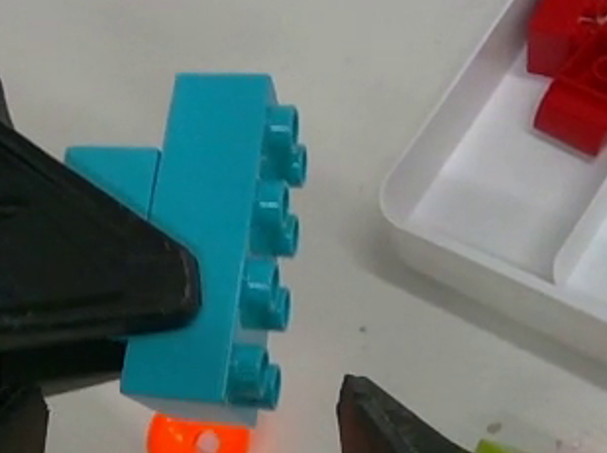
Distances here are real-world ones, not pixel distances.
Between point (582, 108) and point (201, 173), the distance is 10.1 inches.
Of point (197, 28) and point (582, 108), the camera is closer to point (582, 108).
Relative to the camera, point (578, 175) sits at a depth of 14.2 inches.
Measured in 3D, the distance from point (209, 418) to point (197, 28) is 14.3 inches.
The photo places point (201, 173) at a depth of 5.6 inches.
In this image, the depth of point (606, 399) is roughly 12.3 inches.
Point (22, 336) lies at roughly 5.1 inches from the camera.
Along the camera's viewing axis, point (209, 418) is 5.6 inches out.
